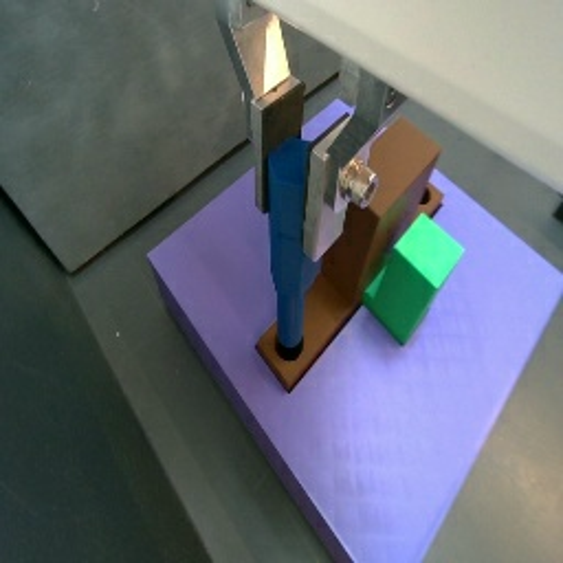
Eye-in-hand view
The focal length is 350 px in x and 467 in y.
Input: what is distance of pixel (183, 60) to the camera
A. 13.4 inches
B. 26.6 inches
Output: A.
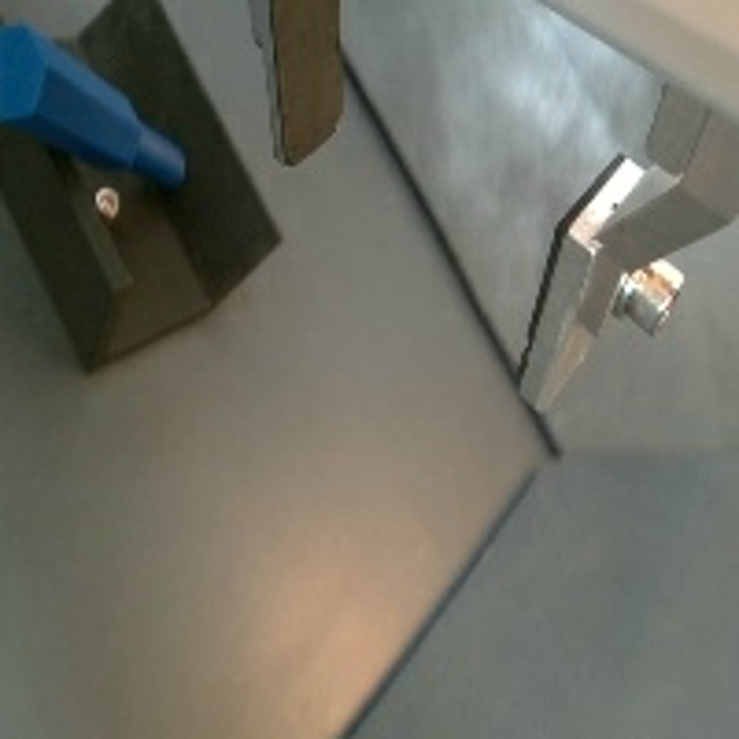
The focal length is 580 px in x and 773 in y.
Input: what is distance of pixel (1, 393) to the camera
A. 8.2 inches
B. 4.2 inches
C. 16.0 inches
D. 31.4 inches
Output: A.
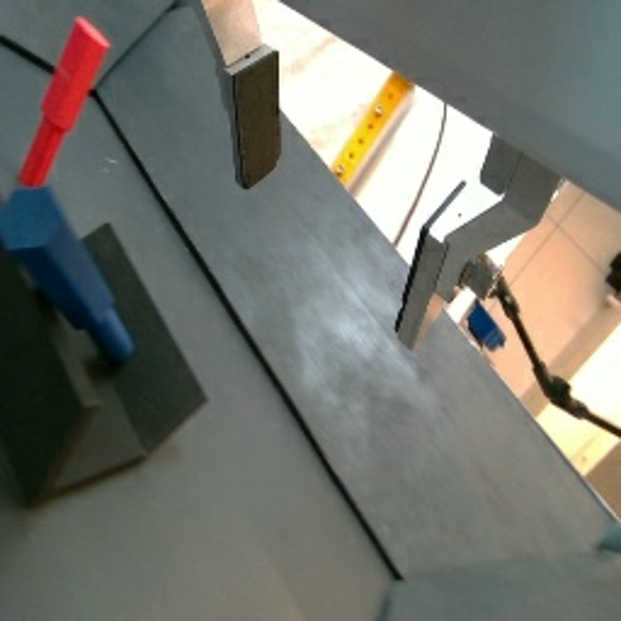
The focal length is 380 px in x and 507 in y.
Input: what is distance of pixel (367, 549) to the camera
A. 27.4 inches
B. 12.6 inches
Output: B.
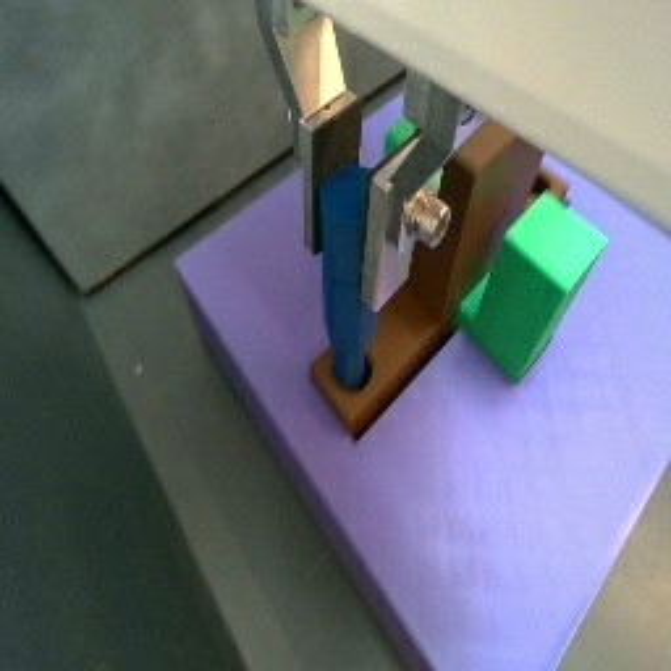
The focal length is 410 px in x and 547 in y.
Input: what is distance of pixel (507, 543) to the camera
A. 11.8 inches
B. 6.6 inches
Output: B.
